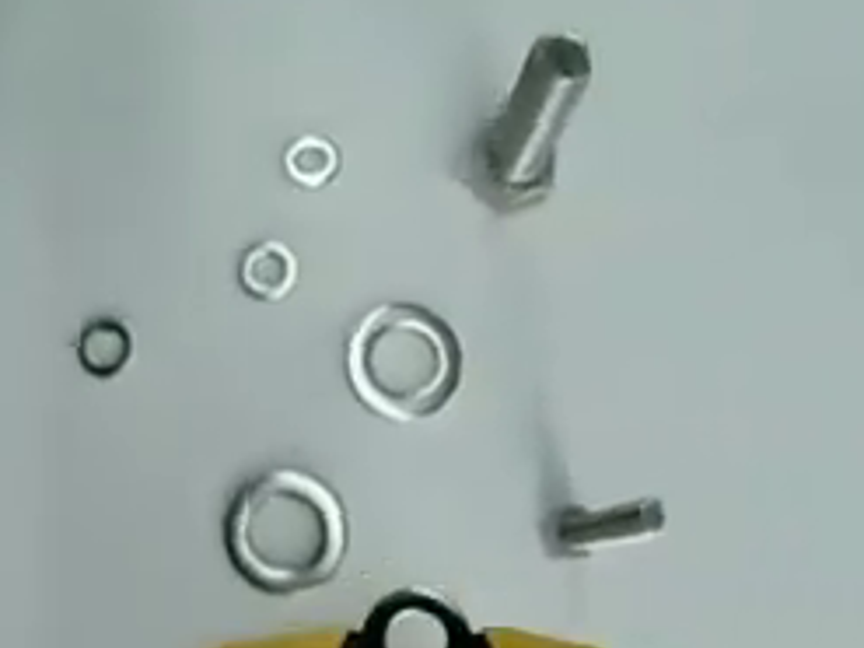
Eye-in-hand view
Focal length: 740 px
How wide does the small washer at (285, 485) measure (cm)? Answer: 3.4
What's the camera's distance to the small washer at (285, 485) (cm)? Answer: 21.1
